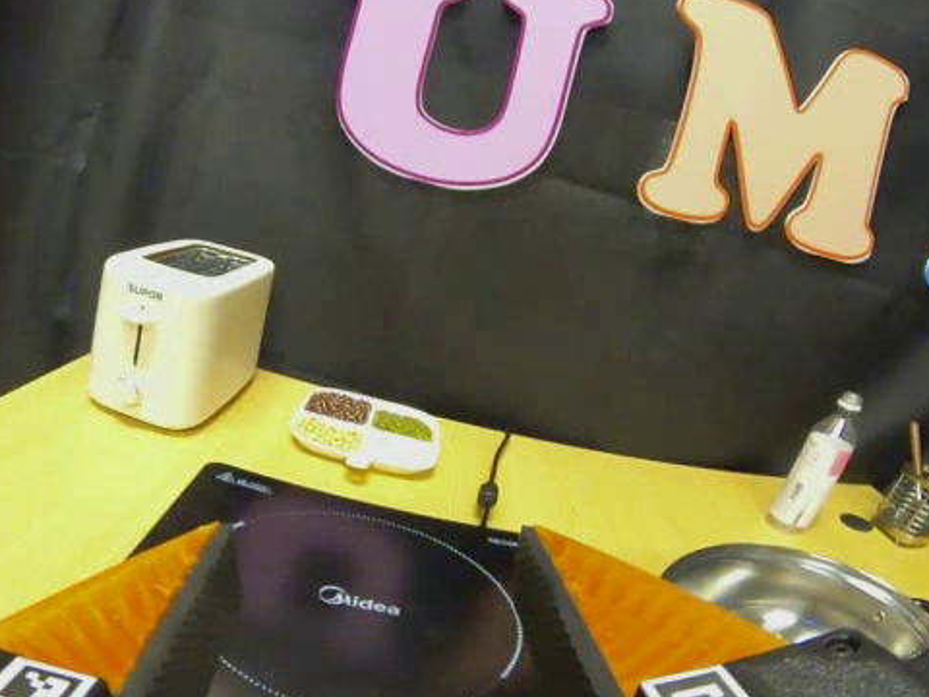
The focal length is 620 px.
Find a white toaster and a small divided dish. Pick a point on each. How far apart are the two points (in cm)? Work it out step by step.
White toaster: at (180, 289), depth: about 51.0 cm
Small divided dish: at (360, 430), depth: about 62.2 cm
Gap across the image: about 22.8 cm
Depth gap = 62.2 - 51.0 = 11.2 cm
Straight-line distance = sqrt(gap across the image^2 + depth gap^2) = sqrt(22.8^2 + 11.2^2) = 25.4 cm
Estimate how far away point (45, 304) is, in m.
0.71
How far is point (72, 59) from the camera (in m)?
0.67
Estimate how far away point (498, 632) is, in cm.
29.5
